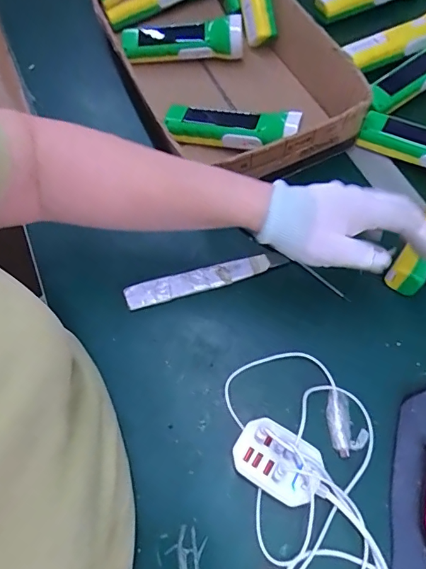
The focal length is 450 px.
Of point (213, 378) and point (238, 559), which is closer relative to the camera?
point (238, 559)

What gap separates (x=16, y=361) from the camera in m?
0.282

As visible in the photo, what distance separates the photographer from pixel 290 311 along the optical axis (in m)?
0.466

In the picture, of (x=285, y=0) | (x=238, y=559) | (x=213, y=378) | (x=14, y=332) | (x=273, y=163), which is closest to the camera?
(x=14, y=332)

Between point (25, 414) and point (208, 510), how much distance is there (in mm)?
196

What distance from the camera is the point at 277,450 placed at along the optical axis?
1.241ft

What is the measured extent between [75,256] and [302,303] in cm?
25.5

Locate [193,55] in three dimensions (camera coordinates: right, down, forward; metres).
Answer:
(-0.028, -0.322, 0.633)

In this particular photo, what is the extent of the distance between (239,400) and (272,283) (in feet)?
0.422

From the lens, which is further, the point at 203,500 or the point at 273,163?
the point at 273,163

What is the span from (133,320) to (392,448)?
0.910 ft

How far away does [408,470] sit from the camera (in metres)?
0.387

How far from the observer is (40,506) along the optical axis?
10.28 inches

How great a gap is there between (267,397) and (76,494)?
7.71 inches

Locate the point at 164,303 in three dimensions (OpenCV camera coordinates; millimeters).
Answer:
(-52, 20, 476)

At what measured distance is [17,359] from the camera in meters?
0.283

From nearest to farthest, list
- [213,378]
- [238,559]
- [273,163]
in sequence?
1. [238,559]
2. [213,378]
3. [273,163]

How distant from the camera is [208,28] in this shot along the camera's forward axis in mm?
602

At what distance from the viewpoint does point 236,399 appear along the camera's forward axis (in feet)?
1.398

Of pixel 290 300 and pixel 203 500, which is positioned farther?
pixel 290 300

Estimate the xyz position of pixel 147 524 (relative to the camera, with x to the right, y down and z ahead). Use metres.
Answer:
(-0.056, 0.207, 0.387)

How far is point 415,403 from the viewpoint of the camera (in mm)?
398

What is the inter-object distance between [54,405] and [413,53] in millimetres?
639
